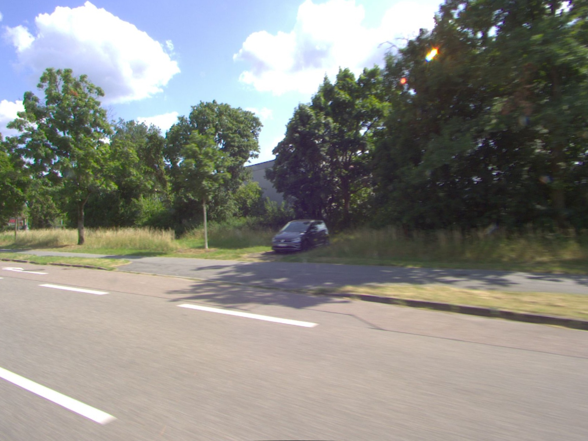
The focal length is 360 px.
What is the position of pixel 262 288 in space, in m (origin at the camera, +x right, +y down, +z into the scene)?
(-0.85, 1.76, 9.71)

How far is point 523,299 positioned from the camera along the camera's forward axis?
23.0 feet

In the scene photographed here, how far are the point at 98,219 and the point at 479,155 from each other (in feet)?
172

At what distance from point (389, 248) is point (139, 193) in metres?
45.5

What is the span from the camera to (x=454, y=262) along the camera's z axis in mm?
12840

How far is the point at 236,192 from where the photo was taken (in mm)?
41547

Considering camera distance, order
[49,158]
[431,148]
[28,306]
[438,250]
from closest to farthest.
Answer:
[28,306]
[438,250]
[431,148]
[49,158]

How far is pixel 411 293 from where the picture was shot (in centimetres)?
774

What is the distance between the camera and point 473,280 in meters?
9.15

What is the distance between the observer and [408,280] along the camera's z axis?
31.5 ft

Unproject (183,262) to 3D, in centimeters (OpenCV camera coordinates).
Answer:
(-474, 175, 1551)

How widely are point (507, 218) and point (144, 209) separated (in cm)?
3706

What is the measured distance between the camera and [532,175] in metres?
15.8

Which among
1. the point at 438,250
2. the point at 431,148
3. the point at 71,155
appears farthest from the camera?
the point at 71,155

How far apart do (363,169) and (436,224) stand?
10100 millimetres

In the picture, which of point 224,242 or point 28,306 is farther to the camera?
point 224,242

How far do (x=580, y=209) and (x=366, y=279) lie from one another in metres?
11.2

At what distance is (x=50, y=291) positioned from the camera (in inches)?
355

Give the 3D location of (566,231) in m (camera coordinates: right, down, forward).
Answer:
(11.78, 0.48, 15.65)

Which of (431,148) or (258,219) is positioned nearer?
(431,148)

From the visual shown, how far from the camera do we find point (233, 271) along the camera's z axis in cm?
1283

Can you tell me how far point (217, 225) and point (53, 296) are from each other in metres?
25.8

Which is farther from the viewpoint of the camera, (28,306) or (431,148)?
(431,148)
